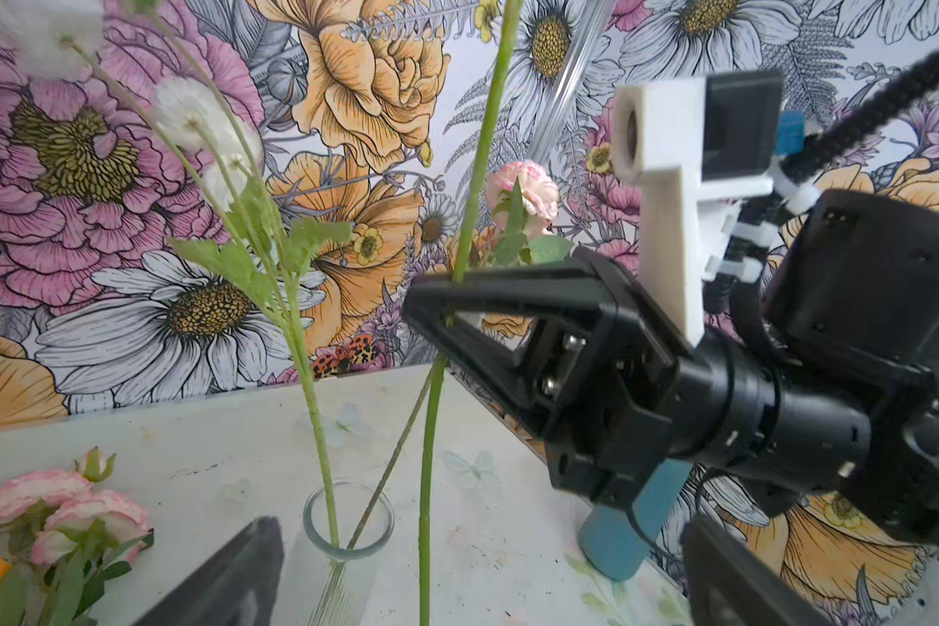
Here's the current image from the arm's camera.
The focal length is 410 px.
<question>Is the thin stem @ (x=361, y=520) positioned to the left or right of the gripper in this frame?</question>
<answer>Left, I think.</answer>
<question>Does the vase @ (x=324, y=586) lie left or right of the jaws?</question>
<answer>The vase @ (x=324, y=586)? left.</answer>
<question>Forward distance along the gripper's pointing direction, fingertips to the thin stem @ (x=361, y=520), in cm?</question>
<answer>The thin stem @ (x=361, y=520) is 15.6 cm ahead.</answer>
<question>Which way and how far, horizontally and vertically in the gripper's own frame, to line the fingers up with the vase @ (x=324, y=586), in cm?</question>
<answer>The in-plane displacement from the gripper axis to the vase @ (x=324, y=586) amounts to 11.0 cm to the left and 20.8 cm down.</answer>
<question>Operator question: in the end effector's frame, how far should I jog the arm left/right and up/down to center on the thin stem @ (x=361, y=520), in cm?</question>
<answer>Move the gripper 9.2 cm to the left and 19.4 cm down.</answer>
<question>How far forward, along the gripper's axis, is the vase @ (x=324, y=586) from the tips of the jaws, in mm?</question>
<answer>Approximately 117 mm.</answer>
